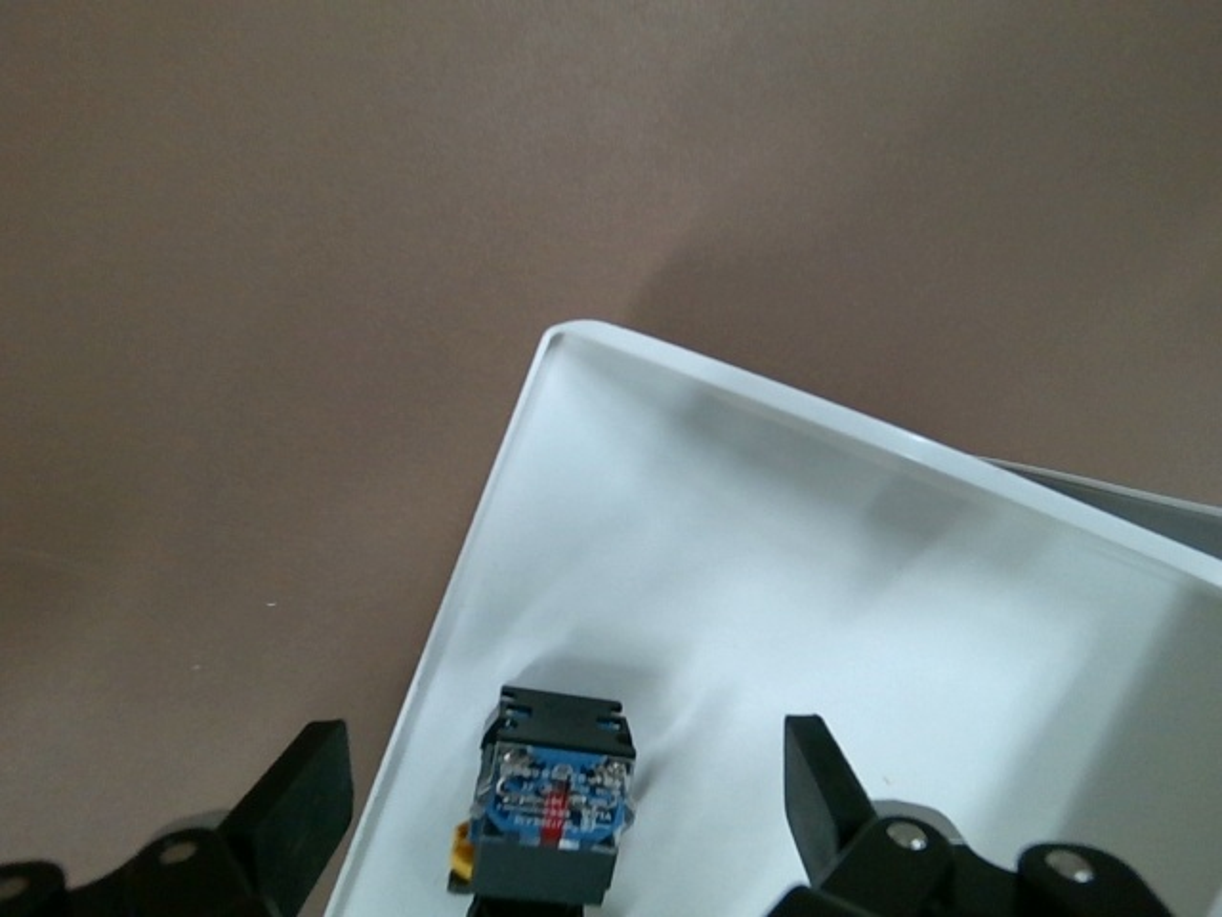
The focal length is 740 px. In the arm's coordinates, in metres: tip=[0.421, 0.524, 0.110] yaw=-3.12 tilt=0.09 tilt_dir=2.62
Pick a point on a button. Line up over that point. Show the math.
Button: pixel (552, 791)
Where the gripper would land: (564, 676)
Error right in the picture ≈ -0.003 m
Error up in the picture ≈ -0.015 m
Picture right, in the arm's axes = (cos(yaw), sin(yaw)) = (cos(-3.12), sin(-3.12)) = (-1.000, -0.022)
Picture up, in the arm's axes = (-sin(yaw), cos(yaw)) = (0.022, -1.000)
Move = error right × picture right + error up × picture up = -0.003 × (-1.000, -0.022) + (-0.015) × (0.022, -1.000) = (0.003, 0.015) m
Target = tip + move = (0.421, 0.524) + (0.003, 0.015) = (0.424, 0.539) m
Length of the move = √(0.003² + 0.015²) = 0.015 m
Already lined up (within 0.02 m)? 0.015 < 0.02, so yes
